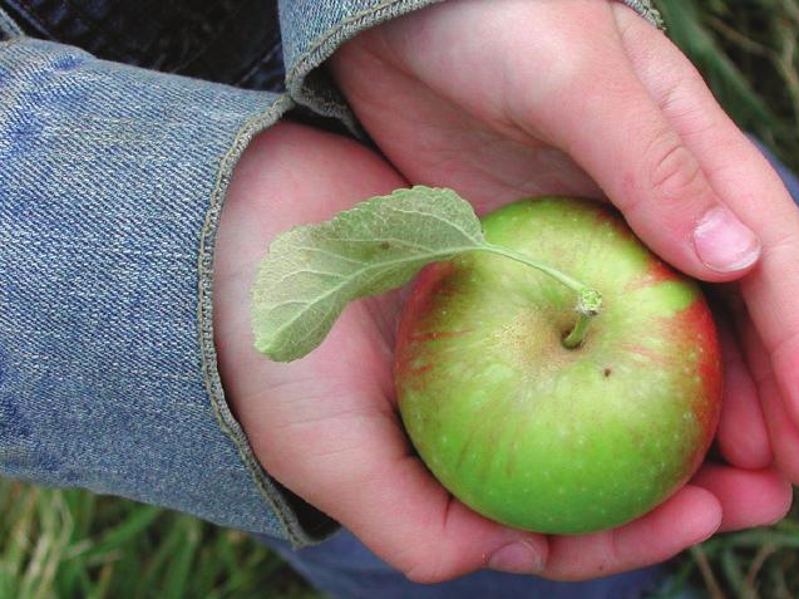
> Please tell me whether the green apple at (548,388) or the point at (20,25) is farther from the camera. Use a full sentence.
Between the green apple at (548,388) and the point at (20,25), the more distant from the lens is the point at (20,25).
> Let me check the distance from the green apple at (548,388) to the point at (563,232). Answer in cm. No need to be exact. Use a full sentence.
The estimated distance from the point at (563,232) to the green apple at (548,388) is 4 centimeters.
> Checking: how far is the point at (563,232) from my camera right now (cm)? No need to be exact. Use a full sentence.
The point at (563,232) is at a depth of 35 centimeters.
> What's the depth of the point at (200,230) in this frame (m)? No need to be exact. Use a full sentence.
The distance between the lens and the point at (200,230) is 0.35 meters.
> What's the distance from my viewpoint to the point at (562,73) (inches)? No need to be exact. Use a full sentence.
The distance between the lens and the point at (562,73) is 14 inches.
